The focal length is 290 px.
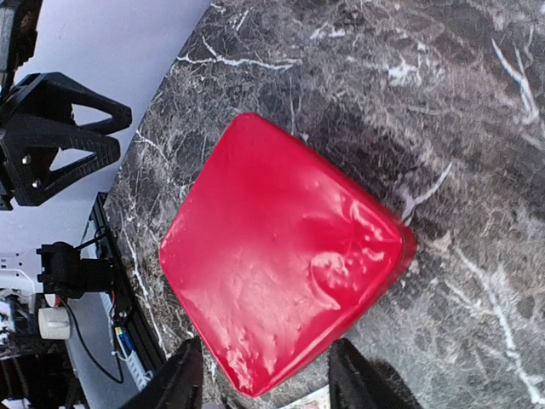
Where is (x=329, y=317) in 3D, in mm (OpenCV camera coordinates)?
(41, 72, 174)

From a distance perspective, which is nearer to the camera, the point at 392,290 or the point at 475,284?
the point at 475,284

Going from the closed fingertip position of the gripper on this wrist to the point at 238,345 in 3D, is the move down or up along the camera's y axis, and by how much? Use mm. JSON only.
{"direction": "down", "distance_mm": 61}

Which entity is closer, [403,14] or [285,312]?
[285,312]

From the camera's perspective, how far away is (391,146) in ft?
0.741

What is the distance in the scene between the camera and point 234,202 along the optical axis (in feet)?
0.783

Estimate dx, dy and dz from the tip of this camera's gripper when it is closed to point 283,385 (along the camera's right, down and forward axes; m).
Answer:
(0.018, 0.128, 0.160)

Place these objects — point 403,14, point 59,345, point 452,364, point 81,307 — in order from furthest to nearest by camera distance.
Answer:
1. point 59,345
2. point 81,307
3. point 403,14
4. point 452,364

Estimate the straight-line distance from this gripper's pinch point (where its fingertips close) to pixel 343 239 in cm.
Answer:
10.2

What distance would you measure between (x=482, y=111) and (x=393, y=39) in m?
0.111

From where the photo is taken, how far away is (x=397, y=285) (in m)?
0.208

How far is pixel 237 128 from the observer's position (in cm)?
24.9

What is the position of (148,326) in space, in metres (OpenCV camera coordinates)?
(-0.183, 0.192, 0.409)

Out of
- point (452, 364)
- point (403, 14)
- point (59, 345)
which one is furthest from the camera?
point (59, 345)

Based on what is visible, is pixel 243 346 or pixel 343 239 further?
pixel 243 346

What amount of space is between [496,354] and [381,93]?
0.237 metres

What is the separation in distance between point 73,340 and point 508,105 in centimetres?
100.5

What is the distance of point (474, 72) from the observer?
0.599 ft

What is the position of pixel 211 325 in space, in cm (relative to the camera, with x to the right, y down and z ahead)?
(-4.6, 10.5, 23.6)

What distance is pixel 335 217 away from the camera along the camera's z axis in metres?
0.182

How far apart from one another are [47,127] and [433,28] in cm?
32.0

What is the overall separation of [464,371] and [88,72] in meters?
0.654

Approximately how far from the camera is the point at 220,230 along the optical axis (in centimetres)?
24.5

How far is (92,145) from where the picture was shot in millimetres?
165

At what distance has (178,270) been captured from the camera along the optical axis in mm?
273

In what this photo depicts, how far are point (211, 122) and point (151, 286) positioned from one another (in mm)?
260

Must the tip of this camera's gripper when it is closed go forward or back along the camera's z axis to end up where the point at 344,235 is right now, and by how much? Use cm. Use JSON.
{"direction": "forward", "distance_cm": 8.4}
